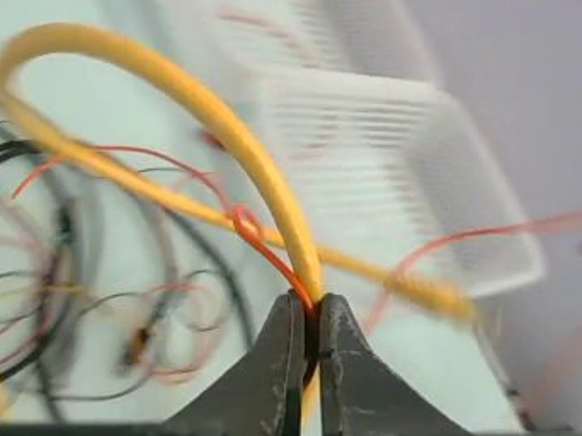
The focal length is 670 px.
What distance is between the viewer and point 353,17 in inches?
35.76

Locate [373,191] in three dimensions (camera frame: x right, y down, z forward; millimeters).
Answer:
(102, -32, 817)

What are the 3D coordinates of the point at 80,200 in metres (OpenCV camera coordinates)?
(-0.182, -0.015, 0.585)

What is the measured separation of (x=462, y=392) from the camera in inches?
29.31

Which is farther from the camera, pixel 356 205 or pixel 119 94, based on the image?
pixel 356 205

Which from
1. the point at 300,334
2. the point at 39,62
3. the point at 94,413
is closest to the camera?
the point at 300,334

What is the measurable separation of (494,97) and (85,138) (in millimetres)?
486

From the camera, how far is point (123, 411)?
1.715ft

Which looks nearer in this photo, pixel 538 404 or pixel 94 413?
pixel 94 413

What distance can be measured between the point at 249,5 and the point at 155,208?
0.346 meters

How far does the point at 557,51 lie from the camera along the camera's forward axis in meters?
0.749

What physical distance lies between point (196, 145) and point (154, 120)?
0.162 ft

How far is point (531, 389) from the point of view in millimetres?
847

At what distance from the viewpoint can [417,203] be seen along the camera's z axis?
2.815 feet

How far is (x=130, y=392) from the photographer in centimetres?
53.1

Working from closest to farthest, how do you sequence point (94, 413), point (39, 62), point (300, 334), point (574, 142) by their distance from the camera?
1. point (300, 334)
2. point (94, 413)
3. point (39, 62)
4. point (574, 142)

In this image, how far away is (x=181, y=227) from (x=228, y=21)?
30.2cm

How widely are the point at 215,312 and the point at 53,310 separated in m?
0.145

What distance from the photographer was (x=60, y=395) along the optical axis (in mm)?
501

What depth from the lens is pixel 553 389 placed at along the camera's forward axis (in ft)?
2.710

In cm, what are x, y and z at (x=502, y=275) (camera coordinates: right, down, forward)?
(23.6, 6.4, 73.0)

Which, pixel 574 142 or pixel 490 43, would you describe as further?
pixel 490 43

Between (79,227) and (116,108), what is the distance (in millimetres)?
143
